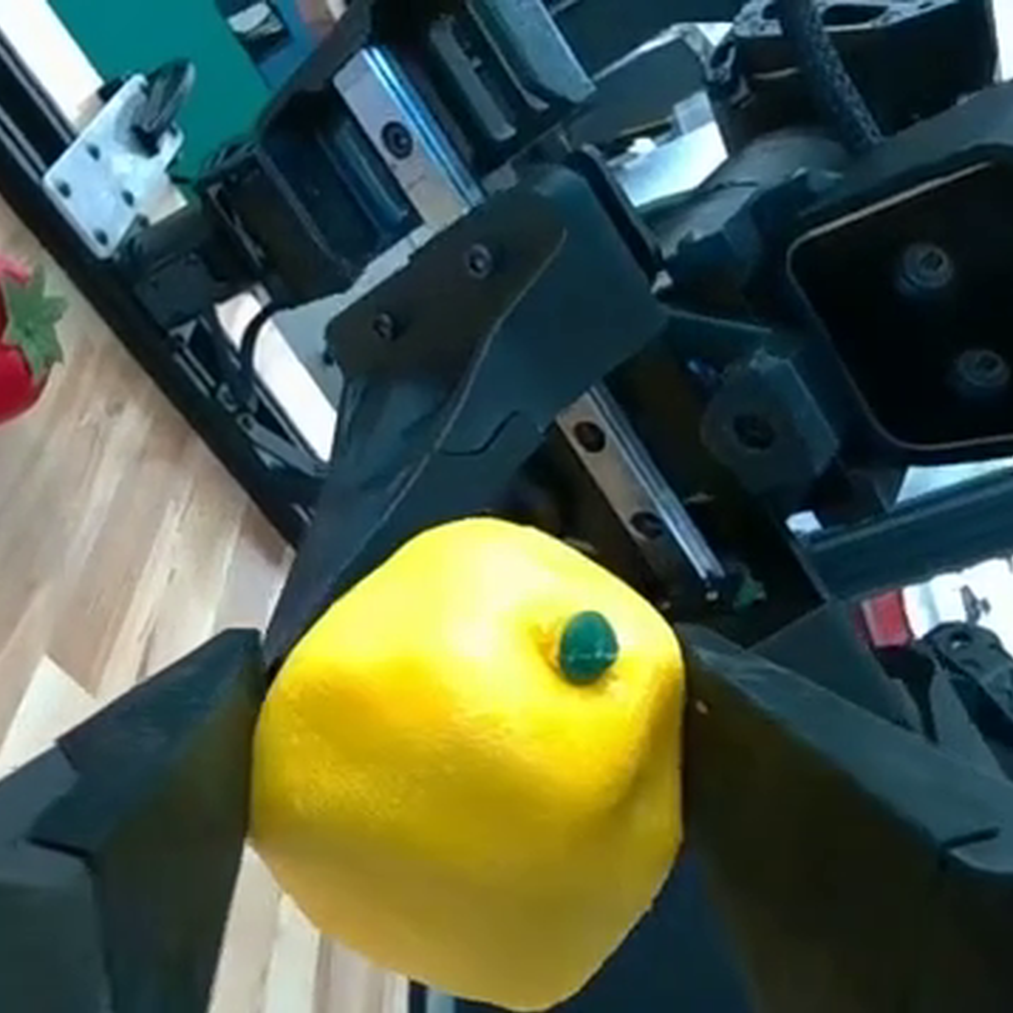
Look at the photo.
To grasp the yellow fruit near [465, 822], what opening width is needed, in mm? 44 millimeters
